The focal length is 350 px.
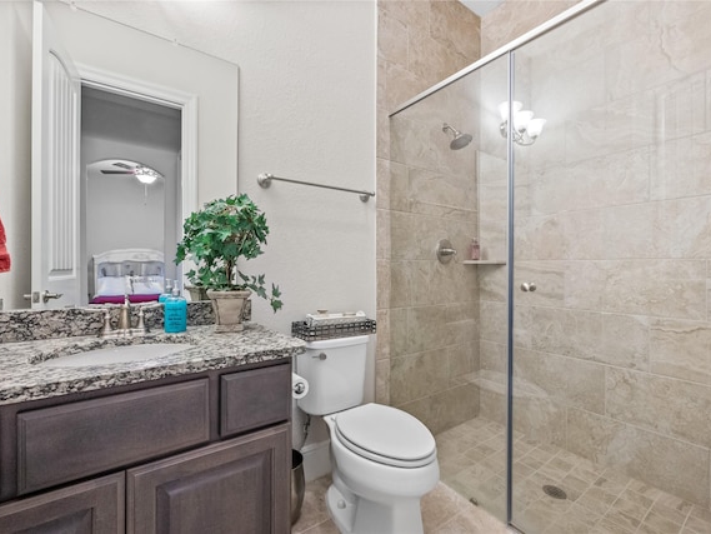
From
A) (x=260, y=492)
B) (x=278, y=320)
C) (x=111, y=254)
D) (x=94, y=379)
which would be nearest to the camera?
(x=94, y=379)

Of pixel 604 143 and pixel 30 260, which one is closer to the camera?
pixel 30 260

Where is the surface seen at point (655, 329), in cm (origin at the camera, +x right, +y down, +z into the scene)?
(137, 29, 166)

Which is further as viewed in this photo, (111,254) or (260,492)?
(111,254)

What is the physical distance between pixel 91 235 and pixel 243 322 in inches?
24.3

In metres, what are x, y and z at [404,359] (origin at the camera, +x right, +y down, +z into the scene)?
(0.27, 0.53, 2.01)

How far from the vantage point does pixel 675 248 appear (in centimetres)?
159

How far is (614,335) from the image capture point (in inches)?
68.9

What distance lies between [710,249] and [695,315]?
0.94 ft

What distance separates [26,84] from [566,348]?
2.48 m

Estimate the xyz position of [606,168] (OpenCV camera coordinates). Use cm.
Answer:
(123, -48, 176)

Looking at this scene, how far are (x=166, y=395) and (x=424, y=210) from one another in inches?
60.3

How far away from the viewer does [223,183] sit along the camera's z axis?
1.47 metres

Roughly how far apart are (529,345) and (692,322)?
2.14ft

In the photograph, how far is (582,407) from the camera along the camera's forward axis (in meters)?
1.82

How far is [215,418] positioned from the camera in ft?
3.00

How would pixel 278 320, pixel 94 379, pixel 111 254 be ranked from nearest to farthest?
1. pixel 94 379
2. pixel 111 254
3. pixel 278 320

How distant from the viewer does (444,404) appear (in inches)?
76.5

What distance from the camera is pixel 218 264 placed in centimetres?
143

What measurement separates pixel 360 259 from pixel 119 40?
1.35m

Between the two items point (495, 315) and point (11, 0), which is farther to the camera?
point (495, 315)

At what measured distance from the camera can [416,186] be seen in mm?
1989

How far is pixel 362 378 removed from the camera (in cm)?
167
